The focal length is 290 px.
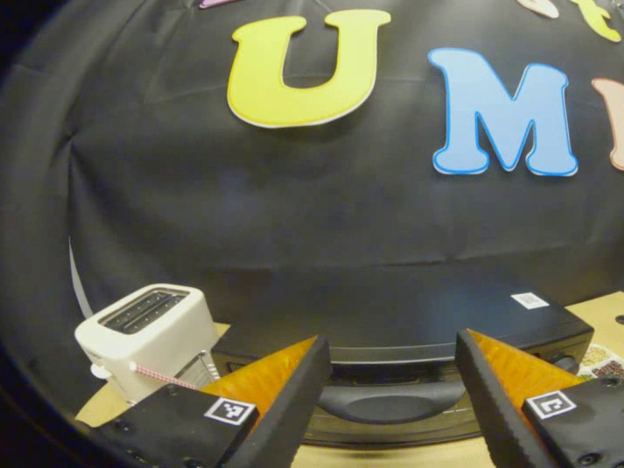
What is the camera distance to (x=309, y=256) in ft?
1.795

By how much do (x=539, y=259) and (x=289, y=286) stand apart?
52.0 cm

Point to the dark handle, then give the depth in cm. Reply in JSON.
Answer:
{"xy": [391, 401], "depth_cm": 16.4}

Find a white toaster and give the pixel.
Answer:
(148, 331)

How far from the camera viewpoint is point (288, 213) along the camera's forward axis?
536 mm

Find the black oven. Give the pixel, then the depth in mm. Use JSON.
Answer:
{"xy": [399, 367], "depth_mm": 186}

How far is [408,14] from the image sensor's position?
1.367 feet

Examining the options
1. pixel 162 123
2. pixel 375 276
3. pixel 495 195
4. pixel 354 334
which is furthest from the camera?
pixel 162 123

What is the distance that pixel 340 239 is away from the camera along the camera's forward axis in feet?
1.740

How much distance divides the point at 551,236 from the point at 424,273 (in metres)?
0.352

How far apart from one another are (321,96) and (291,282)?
380 millimetres

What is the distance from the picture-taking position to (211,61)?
49.3 cm

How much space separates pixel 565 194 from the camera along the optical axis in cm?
41.9

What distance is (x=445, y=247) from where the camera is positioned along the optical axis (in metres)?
0.497

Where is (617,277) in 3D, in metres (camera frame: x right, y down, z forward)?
(0.799, 0.169, 0.404)

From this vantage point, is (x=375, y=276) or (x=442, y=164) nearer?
(x=375, y=276)

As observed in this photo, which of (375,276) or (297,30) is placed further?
(297,30)

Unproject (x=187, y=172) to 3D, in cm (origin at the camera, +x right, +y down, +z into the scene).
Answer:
(-26.8, -13.5, 53.7)

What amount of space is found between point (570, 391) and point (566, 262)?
24.74 inches

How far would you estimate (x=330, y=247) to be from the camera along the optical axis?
53.7 cm
